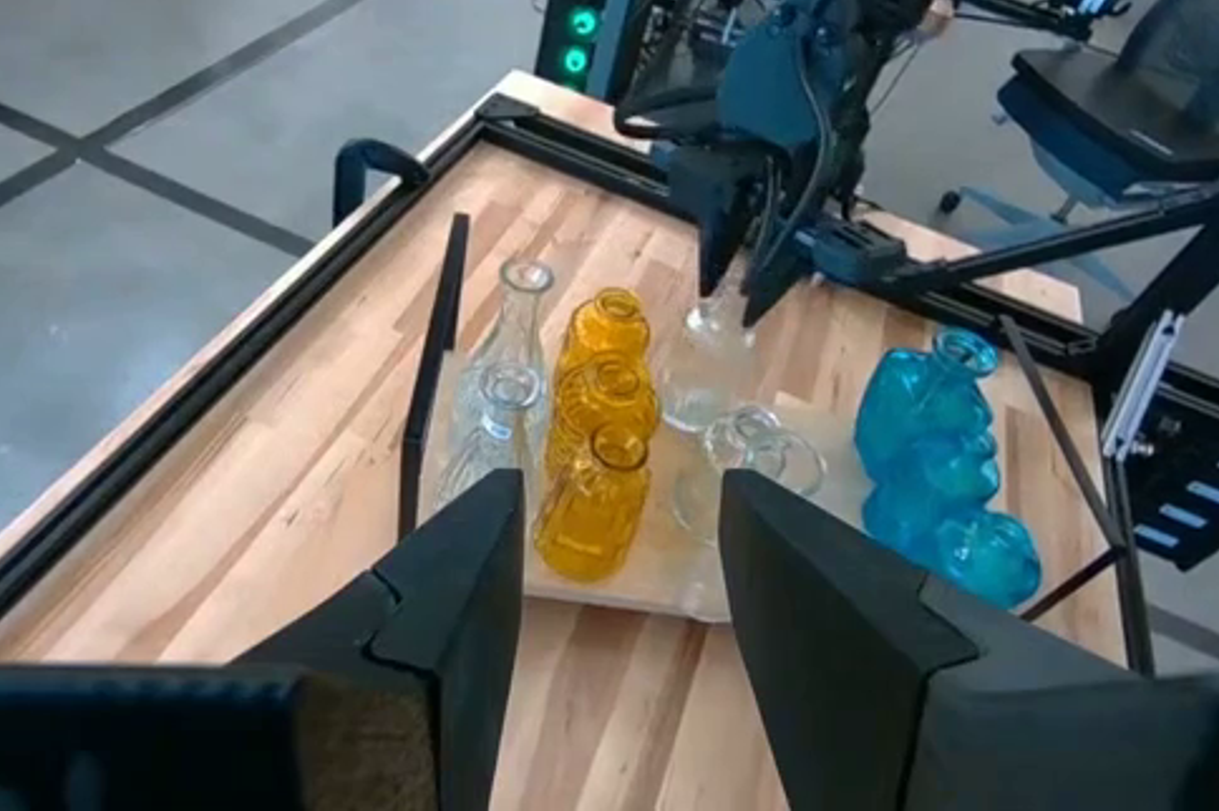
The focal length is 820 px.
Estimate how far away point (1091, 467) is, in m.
0.786
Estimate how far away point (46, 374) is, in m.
1.639
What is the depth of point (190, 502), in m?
0.573
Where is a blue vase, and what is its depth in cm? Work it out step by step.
Pixel: (925, 399)
Opposite edges: (854, 431), (995, 363)
Size in the image = √((995 − 854)² + (431 − 363)²) = 157 px
Real size ≈ 11.6 cm
Distance from the camera = focal length × real size ÷ size in the image = 820 × 11.6 ÷ 157 = 60.6 cm
